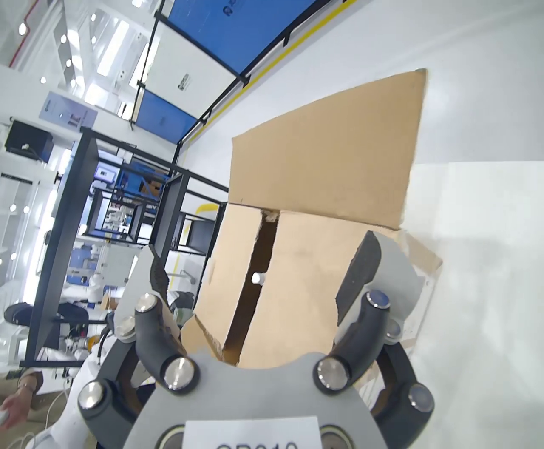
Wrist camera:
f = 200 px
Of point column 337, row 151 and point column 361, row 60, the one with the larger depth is point column 361, row 60.
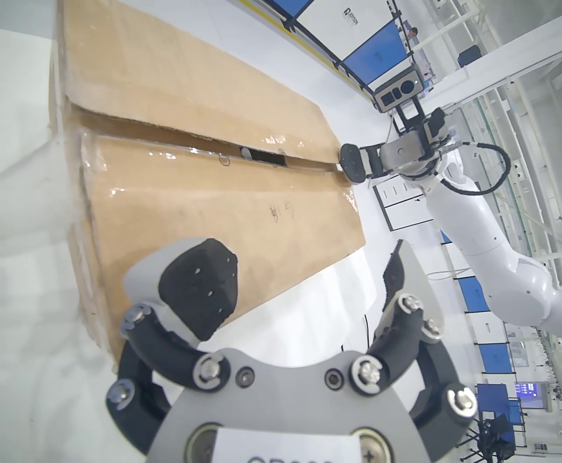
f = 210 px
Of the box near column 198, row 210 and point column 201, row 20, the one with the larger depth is point column 201, row 20.
